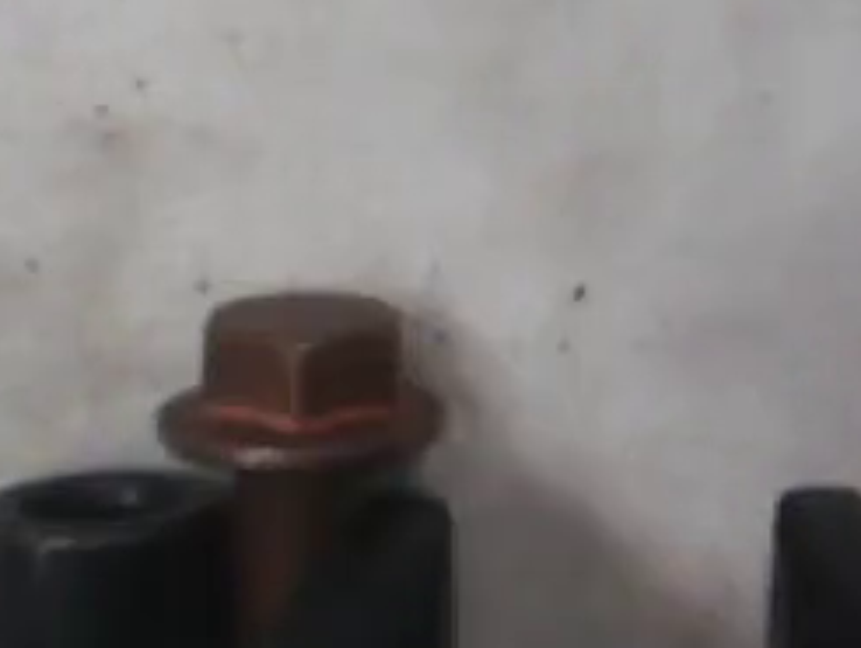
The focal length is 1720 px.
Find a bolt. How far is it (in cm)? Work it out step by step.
Pixel: (306, 408)
Opposite edges: (227, 475), (423, 389)
Size in pixels = sqrt((423 - 227)^2 + (475 - 389)^2) = 214 px
Actual size ≈ 1.6 cm
Distance from the camera = focal length * actual size / size in pixels = 1720 * 1.6 / 214 = 12.9 cm
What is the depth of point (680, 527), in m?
0.137
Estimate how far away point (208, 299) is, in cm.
13.5
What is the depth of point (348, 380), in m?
0.122
